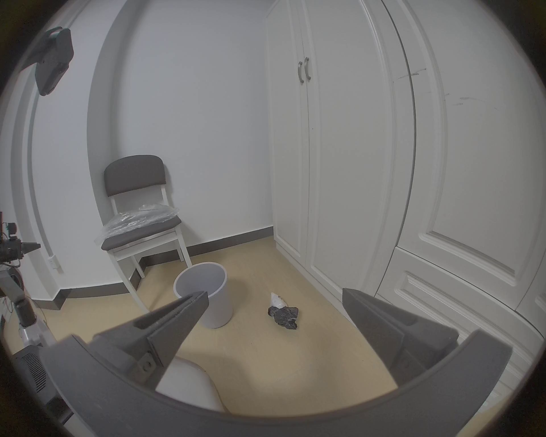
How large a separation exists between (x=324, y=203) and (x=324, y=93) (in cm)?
42.0

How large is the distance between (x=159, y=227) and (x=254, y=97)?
107.4cm

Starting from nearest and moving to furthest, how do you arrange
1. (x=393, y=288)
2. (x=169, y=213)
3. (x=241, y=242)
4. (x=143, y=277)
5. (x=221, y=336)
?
1. (x=393, y=288)
2. (x=221, y=336)
3. (x=169, y=213)
4. (x=143, y=277)
5. (x=241, y=242)

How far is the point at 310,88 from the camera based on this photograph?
0.450m

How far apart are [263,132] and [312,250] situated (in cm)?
92.3

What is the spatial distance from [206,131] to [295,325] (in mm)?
1207

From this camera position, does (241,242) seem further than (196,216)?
Yes

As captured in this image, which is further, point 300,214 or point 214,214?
point 214,214

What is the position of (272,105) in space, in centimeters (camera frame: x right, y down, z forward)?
(-0.1, -66.8, 72.5)

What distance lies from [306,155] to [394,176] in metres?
0.375

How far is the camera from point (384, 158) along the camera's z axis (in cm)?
31.1

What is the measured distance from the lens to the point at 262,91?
0.902 m

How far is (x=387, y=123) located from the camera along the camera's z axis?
0.889ft

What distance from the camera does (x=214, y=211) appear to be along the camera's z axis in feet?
3.511

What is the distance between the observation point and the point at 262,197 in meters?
1.214

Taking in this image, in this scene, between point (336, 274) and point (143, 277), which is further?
point (143, 277)

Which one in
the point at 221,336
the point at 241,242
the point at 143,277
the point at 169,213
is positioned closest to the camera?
the point at 221,336

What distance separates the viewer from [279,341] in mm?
492

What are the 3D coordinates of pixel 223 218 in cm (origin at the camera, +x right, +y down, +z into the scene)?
(-38.7, -0.9, 111.7)

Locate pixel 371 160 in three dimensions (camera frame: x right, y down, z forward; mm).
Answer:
(279, -166, 349)

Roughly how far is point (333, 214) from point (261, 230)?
853mm

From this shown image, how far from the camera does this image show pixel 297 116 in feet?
1.873

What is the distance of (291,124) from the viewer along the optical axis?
627 mm
